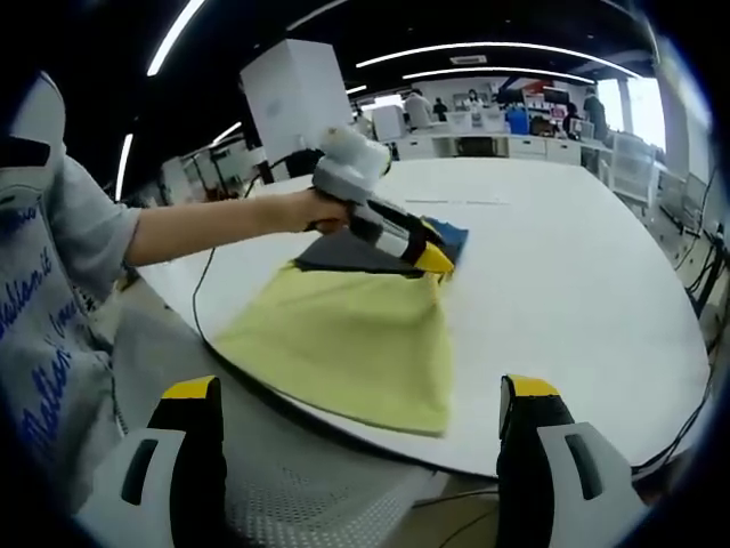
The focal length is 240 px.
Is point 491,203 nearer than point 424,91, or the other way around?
point 491,203

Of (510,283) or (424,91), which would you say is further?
(424,91)

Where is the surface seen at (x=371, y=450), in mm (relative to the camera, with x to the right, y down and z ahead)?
(10, 171, 189)

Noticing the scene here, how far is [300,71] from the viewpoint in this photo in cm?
215.1

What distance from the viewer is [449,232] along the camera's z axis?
1.470 feet

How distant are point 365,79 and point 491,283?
6841 mm

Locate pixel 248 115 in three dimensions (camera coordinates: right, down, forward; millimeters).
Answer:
(-1715, -2423, 2815)

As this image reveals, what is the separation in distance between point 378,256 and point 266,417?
12.58 inches

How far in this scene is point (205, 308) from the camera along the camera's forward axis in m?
0.456

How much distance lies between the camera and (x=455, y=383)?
0.217 metres

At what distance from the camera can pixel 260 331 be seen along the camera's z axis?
0.350 metres

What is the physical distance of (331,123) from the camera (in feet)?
8.988

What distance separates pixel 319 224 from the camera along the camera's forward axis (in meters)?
0.264

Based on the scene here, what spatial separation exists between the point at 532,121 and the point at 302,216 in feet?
8.361

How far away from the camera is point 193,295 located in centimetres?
52.5

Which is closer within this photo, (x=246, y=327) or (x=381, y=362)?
(x=381, y=362)

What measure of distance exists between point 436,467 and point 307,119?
3.226 metres

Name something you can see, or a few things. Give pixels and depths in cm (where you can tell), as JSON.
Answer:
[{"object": "garment", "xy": [354, 343], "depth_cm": 29.3}, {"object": "dark panel", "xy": [348, 254], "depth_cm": 46.7}, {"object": "white table", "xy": [570, 297]}]
